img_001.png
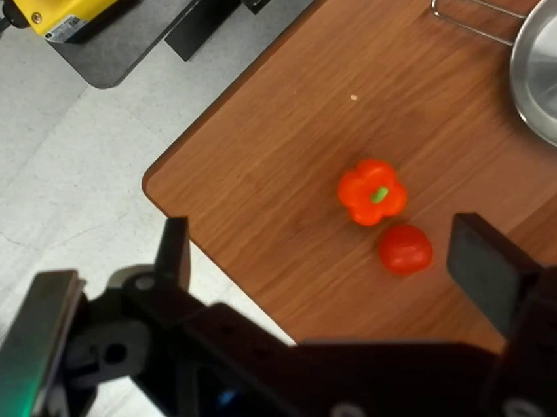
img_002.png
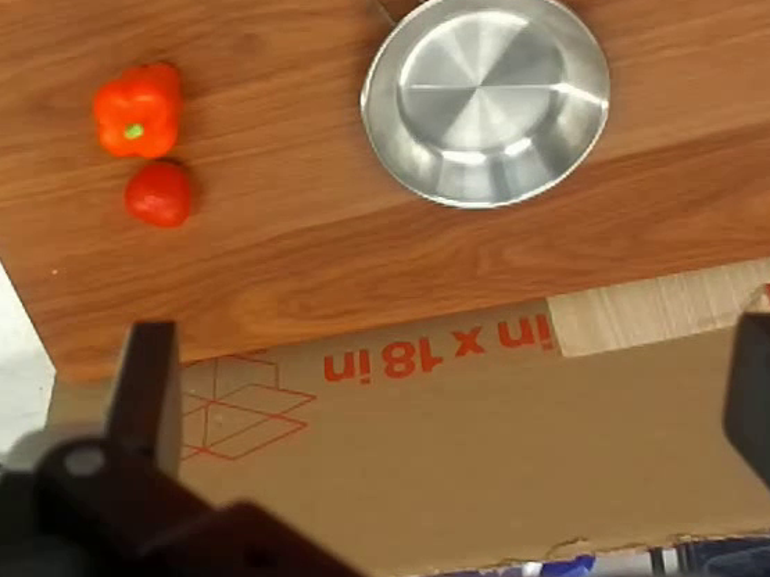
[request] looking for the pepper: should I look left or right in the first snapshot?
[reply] right
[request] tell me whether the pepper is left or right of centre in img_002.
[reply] left
